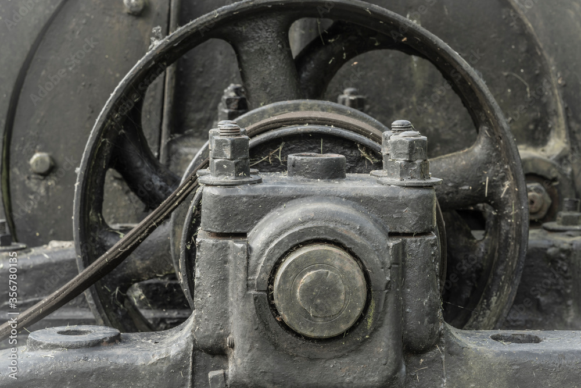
Do you know how wide the circular metal cap at [319, 290] is? -> 6.8 cm
Measure longest side of the small bolt at [538, 200]. -> 4.3 cm
What's the nut and bolt assembly at [405, 157]'s width? -> 5.1 cm
wondering how long the hexagonal nut at [407, 169] is -> 3.5 cm
How much length does the bolt hole at [516, 338] have? -> 4.2 cm
Where along the depth axis is the small bolt at [538, 200], counting from the camera? -> 100.2 cm
Could you tell me how far apart the small bolt at [538, 200] and the nut and bolt assembly at [405, 157] really are? -> 41.2 cm
